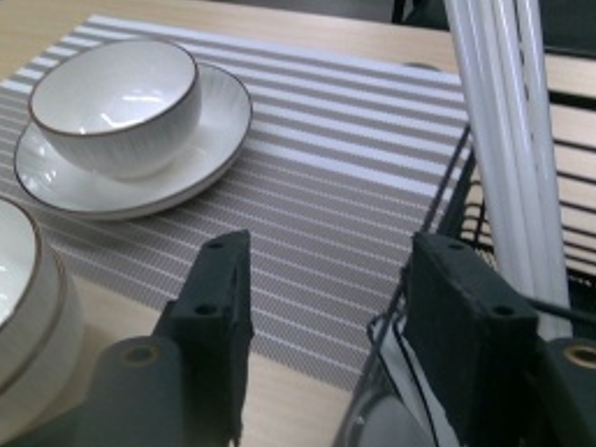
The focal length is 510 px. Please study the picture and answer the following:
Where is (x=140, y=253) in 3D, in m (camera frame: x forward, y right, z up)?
(0.336, -0.106, -0.020)

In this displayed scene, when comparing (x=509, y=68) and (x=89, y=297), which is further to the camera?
(x=89, y=297)

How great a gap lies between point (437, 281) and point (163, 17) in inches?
22.07

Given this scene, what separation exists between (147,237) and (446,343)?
0.291 metres

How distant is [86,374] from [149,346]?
24.4 centimetres

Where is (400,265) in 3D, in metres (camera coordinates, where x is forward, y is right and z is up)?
(0.313, 0.063, -0.026)

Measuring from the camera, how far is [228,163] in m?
0.347

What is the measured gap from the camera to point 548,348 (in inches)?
2.77

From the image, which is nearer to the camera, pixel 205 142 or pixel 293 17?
pixel 205 142

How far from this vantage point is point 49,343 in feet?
0.731

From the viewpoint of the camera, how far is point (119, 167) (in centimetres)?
33.2

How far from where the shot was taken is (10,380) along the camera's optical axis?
20.7 cm

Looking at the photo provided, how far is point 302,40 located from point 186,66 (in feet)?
0.584

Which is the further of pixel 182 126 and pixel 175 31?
pixel 175 31

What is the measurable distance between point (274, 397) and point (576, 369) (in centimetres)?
21.6

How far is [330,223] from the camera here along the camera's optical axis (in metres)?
0.340

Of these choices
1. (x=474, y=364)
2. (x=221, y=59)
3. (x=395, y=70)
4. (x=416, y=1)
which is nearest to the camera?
(x=474, y=364)

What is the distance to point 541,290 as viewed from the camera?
196 mm

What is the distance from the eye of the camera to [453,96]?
1.386ft

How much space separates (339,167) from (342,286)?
0.346ft

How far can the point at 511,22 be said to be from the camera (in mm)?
186

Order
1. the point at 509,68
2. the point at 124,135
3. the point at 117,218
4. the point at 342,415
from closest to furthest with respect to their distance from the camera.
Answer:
1. the point at 509,68
2. the point at 342,415
3. the point at 124,135
4. the point at 117,218

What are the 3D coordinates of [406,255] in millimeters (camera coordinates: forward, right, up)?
(317, 68, -20)
